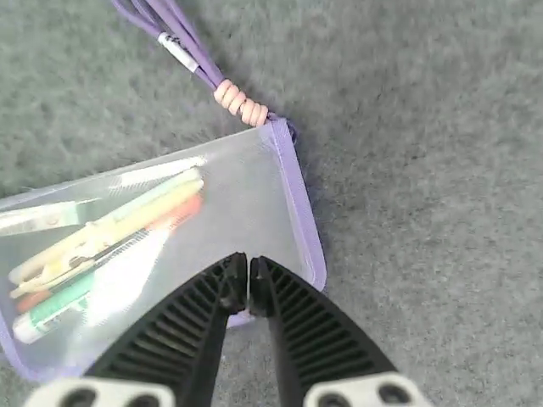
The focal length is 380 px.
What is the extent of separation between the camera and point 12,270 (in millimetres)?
264

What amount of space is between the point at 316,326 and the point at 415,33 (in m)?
0.245

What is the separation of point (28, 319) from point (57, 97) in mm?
154

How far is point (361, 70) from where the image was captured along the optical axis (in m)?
0.270

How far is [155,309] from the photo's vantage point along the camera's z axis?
4.00 inches

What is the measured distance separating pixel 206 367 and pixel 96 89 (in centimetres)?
23.7

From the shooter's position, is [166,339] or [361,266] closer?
[166,339]

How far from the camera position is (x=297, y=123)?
0.269 meters

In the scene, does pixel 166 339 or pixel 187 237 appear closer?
pixel 166 339

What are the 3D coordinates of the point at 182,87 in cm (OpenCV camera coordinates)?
(-6.7, -8.1, 26.7)

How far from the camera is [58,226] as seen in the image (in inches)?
10.44

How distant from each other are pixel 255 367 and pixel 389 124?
195mm

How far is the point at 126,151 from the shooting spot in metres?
0.267

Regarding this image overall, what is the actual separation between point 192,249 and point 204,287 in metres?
0.157

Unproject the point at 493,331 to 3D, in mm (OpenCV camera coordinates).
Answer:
(152, 90, 273)

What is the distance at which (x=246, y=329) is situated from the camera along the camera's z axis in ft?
0.879

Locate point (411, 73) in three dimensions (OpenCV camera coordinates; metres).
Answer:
(0.093, -0.092, 0.271)

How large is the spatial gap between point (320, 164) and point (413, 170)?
66 millimetres

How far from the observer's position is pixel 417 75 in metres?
0.271

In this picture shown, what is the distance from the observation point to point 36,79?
26.5cm
